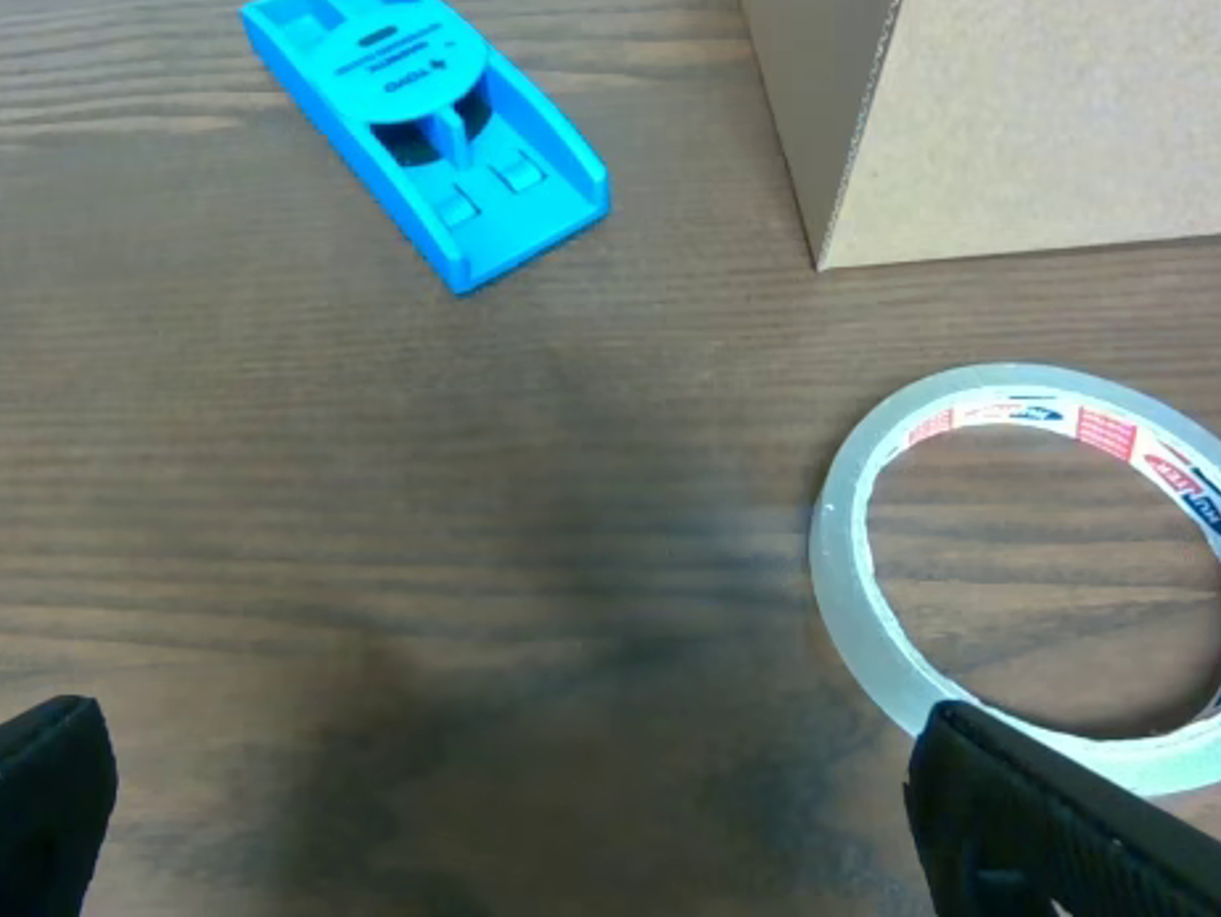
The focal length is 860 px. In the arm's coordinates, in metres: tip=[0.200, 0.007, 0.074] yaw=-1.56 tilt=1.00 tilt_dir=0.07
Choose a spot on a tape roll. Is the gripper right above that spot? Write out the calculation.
Tape roll: at (1069, 403)
Spot straight below the gripper: (540, 837)
Gap right in the picture: about 0.121 m
Gap up in the picture: about 0.087 m
Picture right, in the arm's axes = (cos(yaw), sin(yaw)) = (cos(-1.56), sin(-1.56)) = (0.011, -1.000)
Picture up, in the arm's axes = (-sin(yaw), cos(yaw)) = (1.000, 0.011)
Move = gap right * picture right + gap up * picture up = 0.121 * (0.011, -1.000) + 0.087 * (1.000, 0.011) = (0.088, -0.120) m
Goal = tip + move = (0.200, 0.007) + (0.088, -0.120) = (0.288, -0.113) m
Length of the move = sqrt(0.088^2 + (-0.120)^2) = 0.149 m
Lined up (within 0.02 m)? 0.149 >= 0.02, so no
